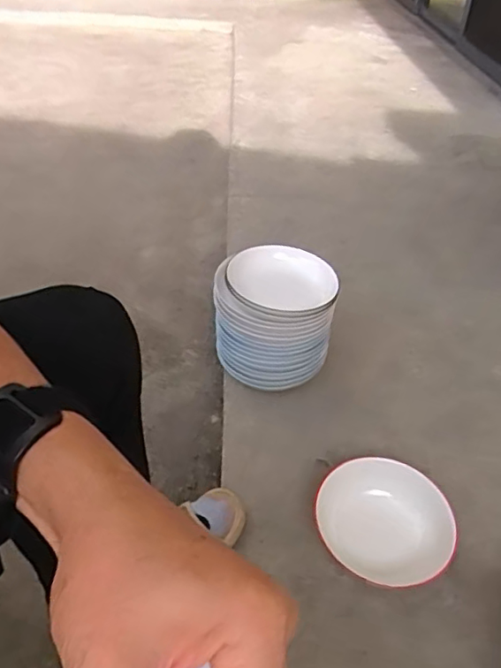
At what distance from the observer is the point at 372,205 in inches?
58.78

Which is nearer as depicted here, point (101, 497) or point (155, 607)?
point (155, 607)

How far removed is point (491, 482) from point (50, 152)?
165.8 centimetres

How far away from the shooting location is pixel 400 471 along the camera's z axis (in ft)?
2.51

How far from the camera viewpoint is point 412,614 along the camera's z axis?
687mm

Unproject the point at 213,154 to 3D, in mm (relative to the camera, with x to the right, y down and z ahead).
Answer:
(-119, -583, 1748)

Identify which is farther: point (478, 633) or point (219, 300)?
point (219, 300)

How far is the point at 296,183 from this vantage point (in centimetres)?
154.9

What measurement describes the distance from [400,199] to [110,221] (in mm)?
833

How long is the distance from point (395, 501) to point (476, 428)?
0.24 metres

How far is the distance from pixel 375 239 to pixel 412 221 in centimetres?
13.7

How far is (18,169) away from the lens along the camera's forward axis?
1.67m

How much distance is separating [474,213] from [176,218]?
2.739 feet

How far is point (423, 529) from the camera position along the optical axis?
714 mm

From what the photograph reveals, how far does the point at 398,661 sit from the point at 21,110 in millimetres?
2178

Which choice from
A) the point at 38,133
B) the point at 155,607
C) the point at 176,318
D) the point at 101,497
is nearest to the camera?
the point at 155,607

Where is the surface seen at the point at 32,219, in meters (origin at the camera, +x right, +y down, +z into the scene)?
(-0.591, -0.312, 1.493)

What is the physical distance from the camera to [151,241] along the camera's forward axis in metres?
1.44

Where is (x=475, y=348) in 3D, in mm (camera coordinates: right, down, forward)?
(439, 28, 1043)

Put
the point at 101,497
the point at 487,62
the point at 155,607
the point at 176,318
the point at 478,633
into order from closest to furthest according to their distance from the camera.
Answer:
1. the point at 155,607
2. the point at 101,497
3. the point at 478,633
4. the point at 176,318
5. the point at 487,62

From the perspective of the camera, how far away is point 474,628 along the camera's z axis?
67.4 centimetres

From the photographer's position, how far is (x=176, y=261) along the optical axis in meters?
1.36

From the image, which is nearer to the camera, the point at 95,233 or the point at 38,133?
the point at 95,233
